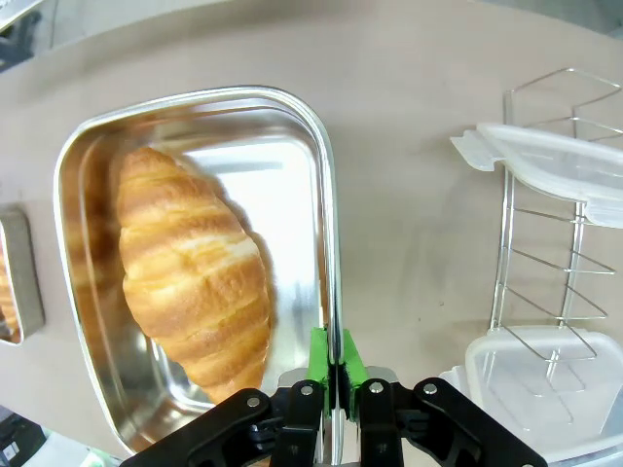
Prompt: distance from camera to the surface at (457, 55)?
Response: around 280mm

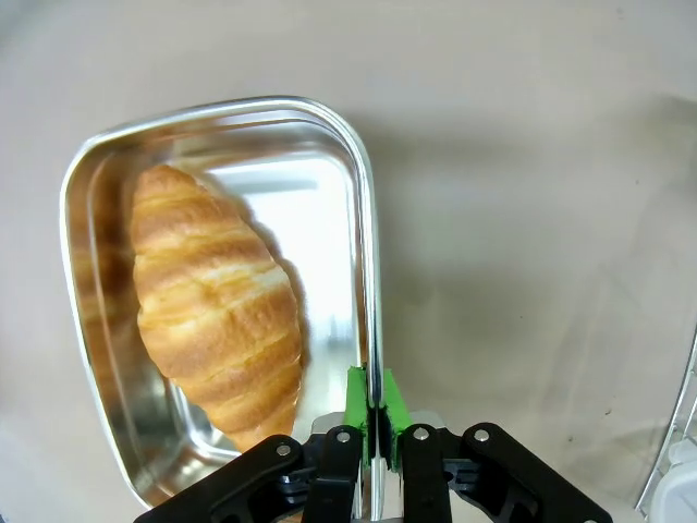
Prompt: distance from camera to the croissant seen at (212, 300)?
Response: around 147mm

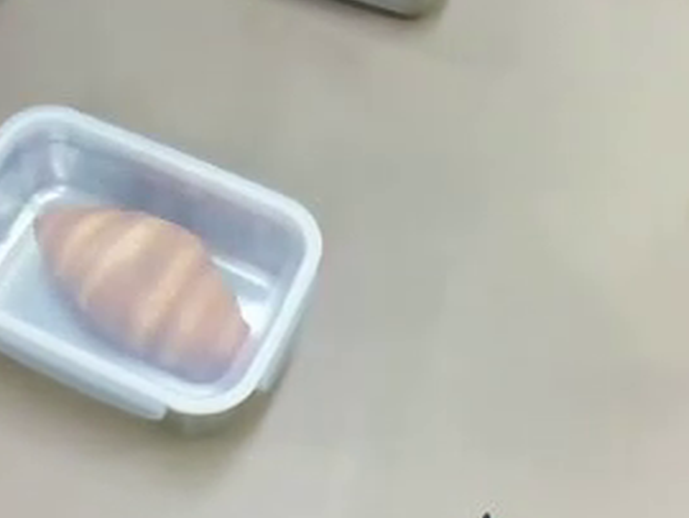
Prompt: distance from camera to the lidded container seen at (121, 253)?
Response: around 468mm

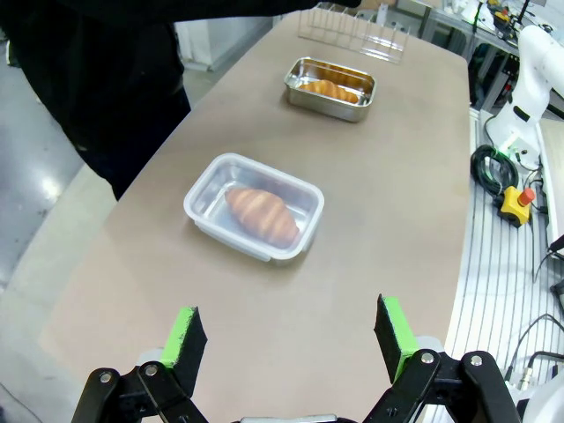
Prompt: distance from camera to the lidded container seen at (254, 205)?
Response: around 479mm

